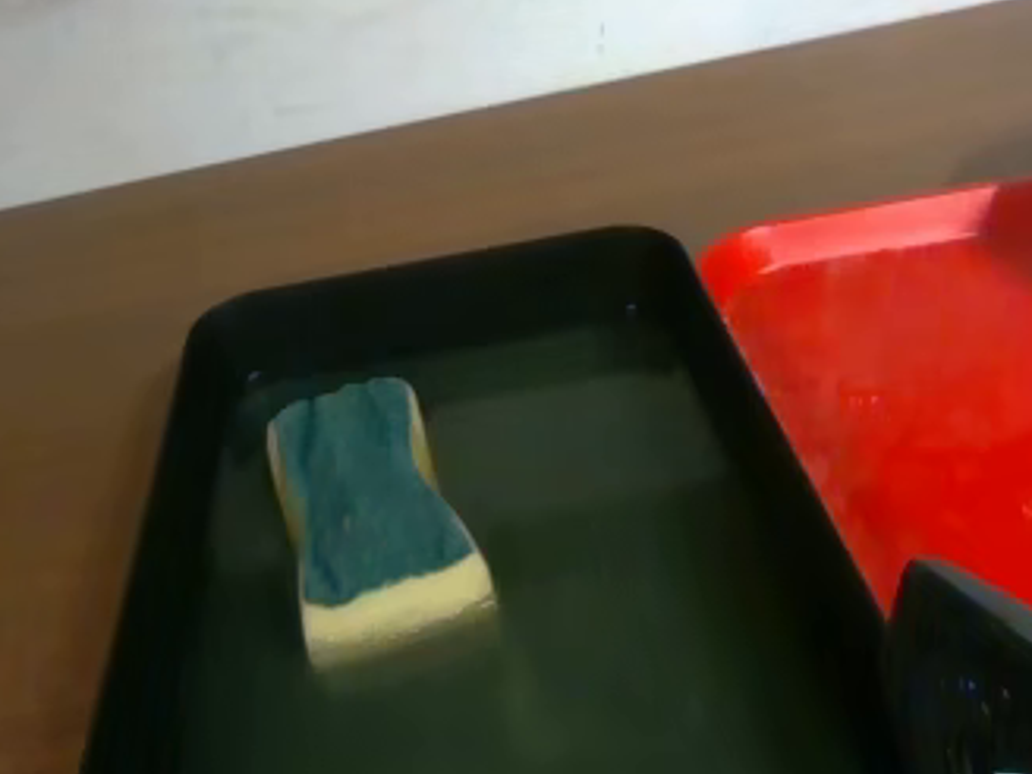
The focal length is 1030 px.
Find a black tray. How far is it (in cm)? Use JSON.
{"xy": [671, 693], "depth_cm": 26.3}
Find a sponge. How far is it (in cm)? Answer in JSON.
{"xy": [391, 561], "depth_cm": 28.5}
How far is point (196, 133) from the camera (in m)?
0.619
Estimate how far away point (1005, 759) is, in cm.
7.9
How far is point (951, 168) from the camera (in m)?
0.459
